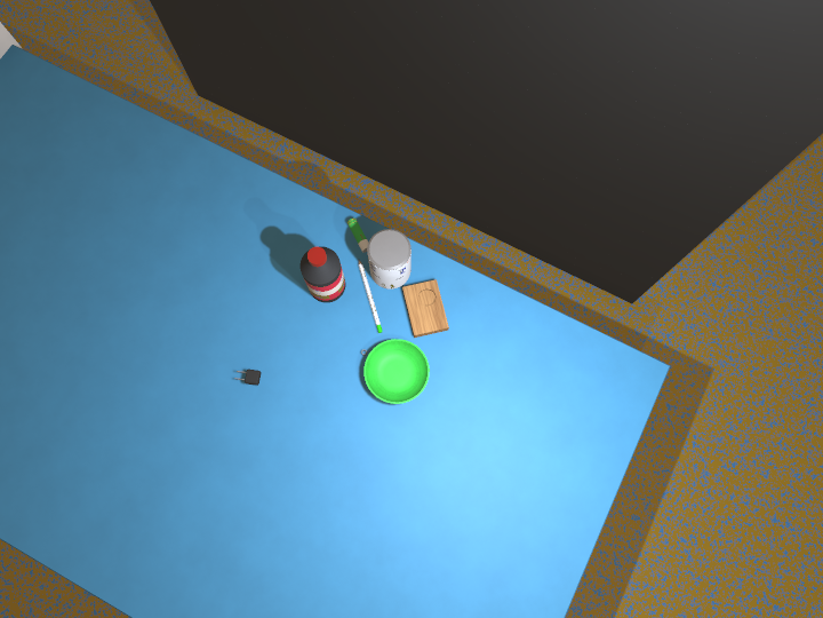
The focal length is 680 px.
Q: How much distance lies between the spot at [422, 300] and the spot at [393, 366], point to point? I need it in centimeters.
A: 12.9
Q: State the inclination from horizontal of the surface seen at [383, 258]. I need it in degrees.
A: 0
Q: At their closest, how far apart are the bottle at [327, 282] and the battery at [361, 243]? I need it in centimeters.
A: 5.4
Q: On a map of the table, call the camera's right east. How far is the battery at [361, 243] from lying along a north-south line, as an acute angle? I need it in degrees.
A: 29
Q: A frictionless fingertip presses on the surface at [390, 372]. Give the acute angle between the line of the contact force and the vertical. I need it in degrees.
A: 0
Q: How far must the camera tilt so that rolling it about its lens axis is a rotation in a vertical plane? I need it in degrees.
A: 74
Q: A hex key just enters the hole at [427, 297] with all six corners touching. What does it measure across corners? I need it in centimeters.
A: 3.1
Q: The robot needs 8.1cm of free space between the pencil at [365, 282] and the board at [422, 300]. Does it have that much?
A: no
